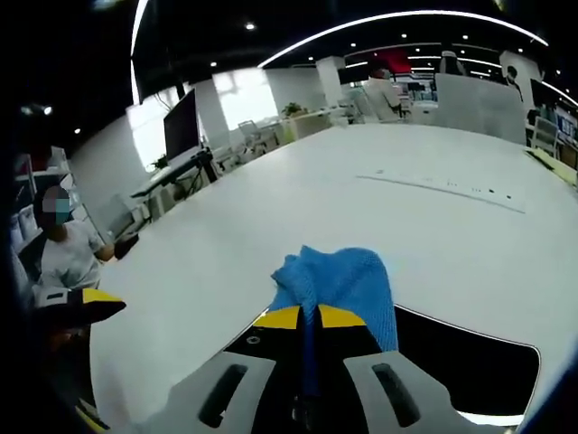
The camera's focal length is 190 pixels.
Question: How far away from the viewer does the blue cloth located at 339,282 sit?
A. 9.8in B. 4.7in
Answer: B

Question: Which object lies further away from the lens, point 330,193 or point 228,252?
A. point 228,252 B. point 330,193
Answer: B

Question: In three-dimensional space, how far apart are point 330,193 and the blue cloth located at 339,282?
A. 4.5in B. 7.7in
Answer: B

Question: So how far is point 265,197 from point 361,235?
A. 8.2in B. 3.7in
Answer: A

Question: Farther one, point 265,197 or point 361,235?
A. point 361,235 B. point 265,197
Answer: B

Question: Tell me the distance from the viewpoint to point 144,233.
A. 15.9in B. 7.6in
Answer: A

Question: Need depth of point 296,314 from the camera.
A. 3.7in B. 0.9in C. 1.8in
Answer: A

Question: i need the depth for point 154,301
A. 4.2in B. 7.0in
Answer: B

